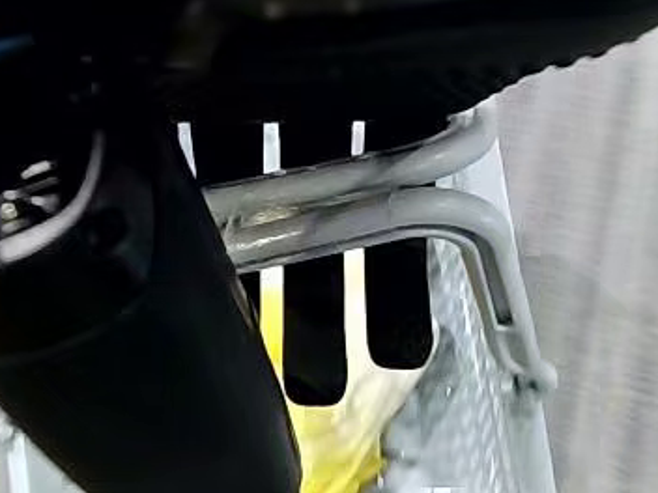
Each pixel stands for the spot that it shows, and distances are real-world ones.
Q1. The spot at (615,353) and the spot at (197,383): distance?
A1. 60.8 centimetres

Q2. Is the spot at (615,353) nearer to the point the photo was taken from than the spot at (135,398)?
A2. no

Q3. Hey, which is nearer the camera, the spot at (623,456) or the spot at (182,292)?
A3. the spot at (182,292)

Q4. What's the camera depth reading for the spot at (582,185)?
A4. 65.8 centimetres

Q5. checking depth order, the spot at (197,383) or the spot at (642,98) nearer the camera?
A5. the spot at (197,383)

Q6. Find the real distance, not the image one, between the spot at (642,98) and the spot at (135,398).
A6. 75.0 centimetres

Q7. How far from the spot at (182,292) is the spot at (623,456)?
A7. 60.1 centimetres

